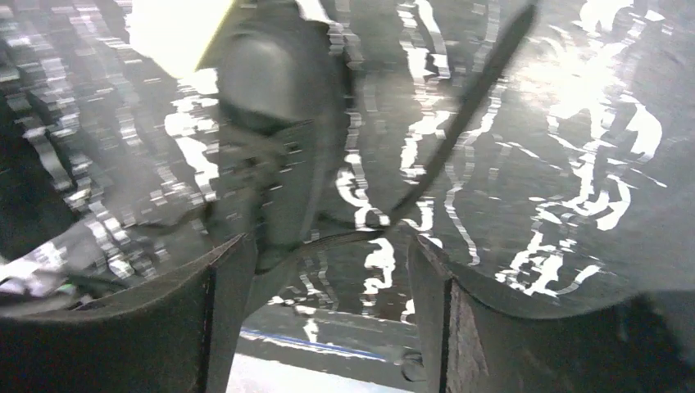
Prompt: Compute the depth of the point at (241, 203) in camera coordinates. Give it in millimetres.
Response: Roughly 241 mm from the viewpoint.

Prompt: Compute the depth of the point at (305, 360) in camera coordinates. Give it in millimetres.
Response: Roughly 441 mm from the viewpoint.

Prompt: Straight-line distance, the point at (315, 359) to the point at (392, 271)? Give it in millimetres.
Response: Best guess: 197 mm.

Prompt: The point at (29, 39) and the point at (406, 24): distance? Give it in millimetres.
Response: 310 mm

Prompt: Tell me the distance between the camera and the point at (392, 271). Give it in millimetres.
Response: Its depth is about 308 mm.

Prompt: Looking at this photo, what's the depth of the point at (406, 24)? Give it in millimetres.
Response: Estimated at 198 mm.

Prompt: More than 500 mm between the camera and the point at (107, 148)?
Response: no

